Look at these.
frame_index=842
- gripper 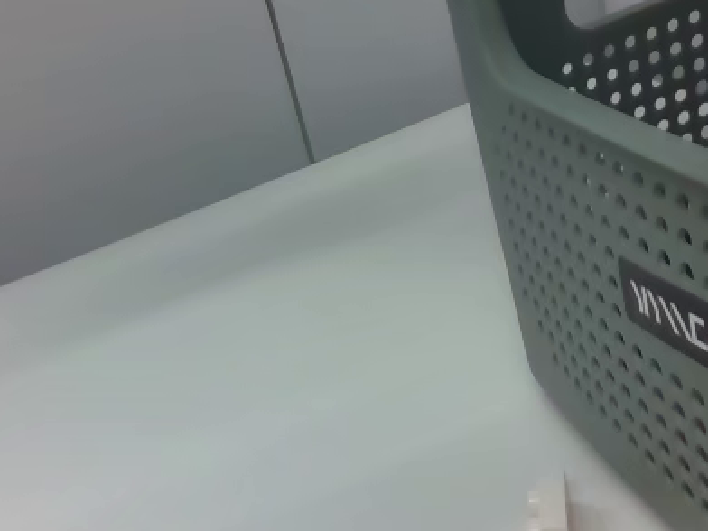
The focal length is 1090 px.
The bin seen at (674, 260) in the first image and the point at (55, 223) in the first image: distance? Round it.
60 cm.
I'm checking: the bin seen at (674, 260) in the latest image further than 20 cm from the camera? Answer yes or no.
Yes.
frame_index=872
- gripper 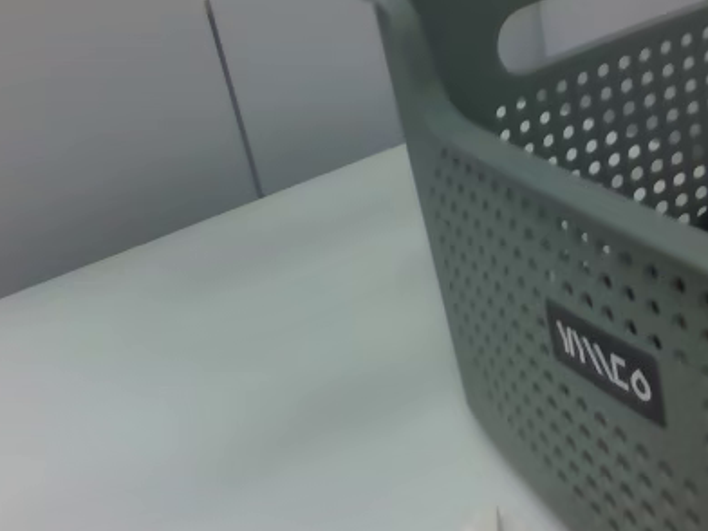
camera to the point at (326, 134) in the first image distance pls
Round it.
84 cm.
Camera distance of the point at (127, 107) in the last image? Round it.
80 cm.
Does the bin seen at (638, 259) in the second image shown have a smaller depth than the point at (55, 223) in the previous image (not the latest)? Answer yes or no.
Yes.
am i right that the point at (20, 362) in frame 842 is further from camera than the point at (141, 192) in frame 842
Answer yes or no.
No.
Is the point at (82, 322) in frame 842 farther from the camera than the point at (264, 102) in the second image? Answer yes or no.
No.
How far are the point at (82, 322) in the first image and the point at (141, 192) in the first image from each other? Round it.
21 cm.
